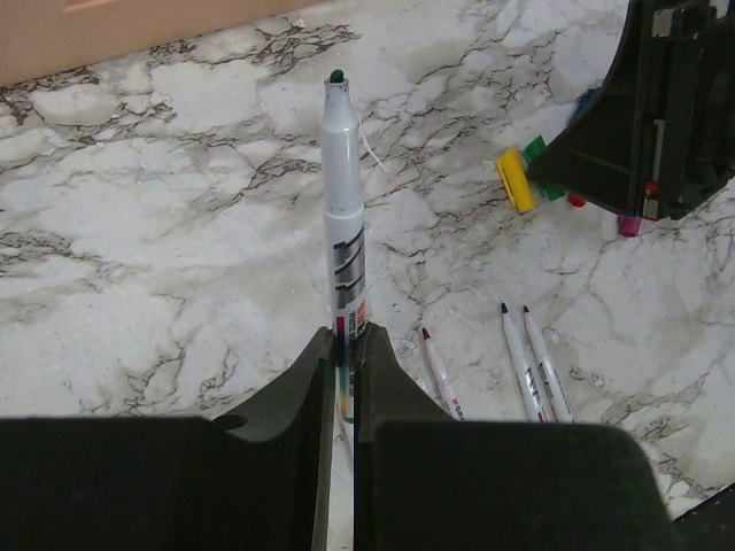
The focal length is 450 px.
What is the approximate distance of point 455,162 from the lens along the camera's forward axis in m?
0.290

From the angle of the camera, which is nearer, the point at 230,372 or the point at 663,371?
the point at 230,372

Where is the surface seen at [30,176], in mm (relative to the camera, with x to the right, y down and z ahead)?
(-174, -54, 227)

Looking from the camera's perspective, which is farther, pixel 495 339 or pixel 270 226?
pixel 495 339

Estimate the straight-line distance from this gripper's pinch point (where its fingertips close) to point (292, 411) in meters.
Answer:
0.069

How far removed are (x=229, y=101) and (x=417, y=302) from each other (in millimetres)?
160

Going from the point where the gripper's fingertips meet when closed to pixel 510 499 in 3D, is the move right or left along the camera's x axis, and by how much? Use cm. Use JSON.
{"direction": "right", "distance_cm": 1.7}

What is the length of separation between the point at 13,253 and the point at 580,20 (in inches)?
15.37

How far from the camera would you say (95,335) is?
22.9cm

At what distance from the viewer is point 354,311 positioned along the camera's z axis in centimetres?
12.5

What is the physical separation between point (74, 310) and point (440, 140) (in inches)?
9.07

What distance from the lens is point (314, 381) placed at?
0.097 metres

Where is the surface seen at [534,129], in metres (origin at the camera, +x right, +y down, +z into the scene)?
(0.112, -0.105, 0.308)

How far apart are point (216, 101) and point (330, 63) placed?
73 millimetres

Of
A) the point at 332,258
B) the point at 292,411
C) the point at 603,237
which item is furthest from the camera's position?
the point at 603,237

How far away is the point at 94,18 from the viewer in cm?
21.1

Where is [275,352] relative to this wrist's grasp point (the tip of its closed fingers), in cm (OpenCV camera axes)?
(-4.7, 2.1, 10.2)

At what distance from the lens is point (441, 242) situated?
0.283 meters

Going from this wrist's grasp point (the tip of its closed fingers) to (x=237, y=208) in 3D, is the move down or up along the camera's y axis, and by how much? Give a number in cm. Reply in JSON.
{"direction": "up", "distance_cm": 6.0}

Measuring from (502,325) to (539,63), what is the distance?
186mm

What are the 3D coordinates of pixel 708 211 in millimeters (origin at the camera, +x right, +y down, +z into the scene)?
(259, -54, 343)

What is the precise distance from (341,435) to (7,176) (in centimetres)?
22.0

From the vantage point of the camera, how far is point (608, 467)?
0.104 ft

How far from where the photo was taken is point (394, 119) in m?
0.281

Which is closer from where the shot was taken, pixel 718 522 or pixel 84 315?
pixel 84 315

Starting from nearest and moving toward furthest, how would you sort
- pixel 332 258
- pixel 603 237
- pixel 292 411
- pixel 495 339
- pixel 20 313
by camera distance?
pixel 292 411, pixel 332 258, pixel 20 313, pixel 495 339, pixel 603 237

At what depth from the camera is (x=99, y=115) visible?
0.780ft
